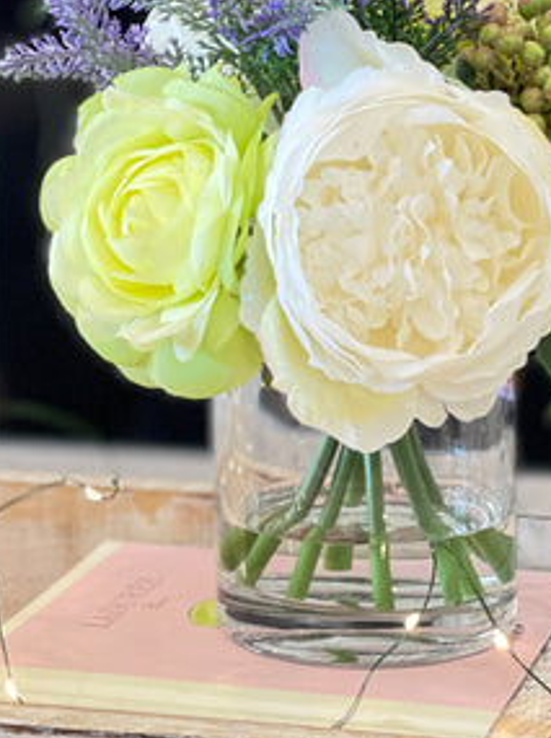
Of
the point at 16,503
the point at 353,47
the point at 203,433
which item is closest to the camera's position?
the point at 353,47

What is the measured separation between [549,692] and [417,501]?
9cm

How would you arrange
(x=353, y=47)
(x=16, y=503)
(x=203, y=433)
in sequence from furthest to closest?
1. (x=203, y=433)
2. (x=16, y=503)
3. (x=353, y=47)

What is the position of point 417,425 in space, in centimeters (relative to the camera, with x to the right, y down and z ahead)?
(5, 2, 76)

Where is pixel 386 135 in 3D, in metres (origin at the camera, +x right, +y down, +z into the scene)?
(0.04, -0.07, 0.65)

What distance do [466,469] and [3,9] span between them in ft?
6.84

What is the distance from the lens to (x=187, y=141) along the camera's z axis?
69 centimetres

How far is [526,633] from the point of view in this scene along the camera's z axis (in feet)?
2.54

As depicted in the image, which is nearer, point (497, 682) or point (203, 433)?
point (497, 682)

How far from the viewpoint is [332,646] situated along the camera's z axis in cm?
75

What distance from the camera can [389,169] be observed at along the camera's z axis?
0.65 m

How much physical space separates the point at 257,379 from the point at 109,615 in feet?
0.39

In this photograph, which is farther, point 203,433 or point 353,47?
point 203,433

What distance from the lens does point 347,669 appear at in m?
0.74

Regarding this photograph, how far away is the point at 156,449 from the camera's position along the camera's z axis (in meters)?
2.76

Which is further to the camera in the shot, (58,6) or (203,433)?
(203,433)

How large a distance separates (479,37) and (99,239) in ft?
0.49

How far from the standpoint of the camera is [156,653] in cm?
76

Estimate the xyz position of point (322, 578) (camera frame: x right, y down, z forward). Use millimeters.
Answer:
(18, 78, 763)

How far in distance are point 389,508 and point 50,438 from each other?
2.28 m

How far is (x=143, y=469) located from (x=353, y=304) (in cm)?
60

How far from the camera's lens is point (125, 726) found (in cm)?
68

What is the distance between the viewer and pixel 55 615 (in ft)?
2.67
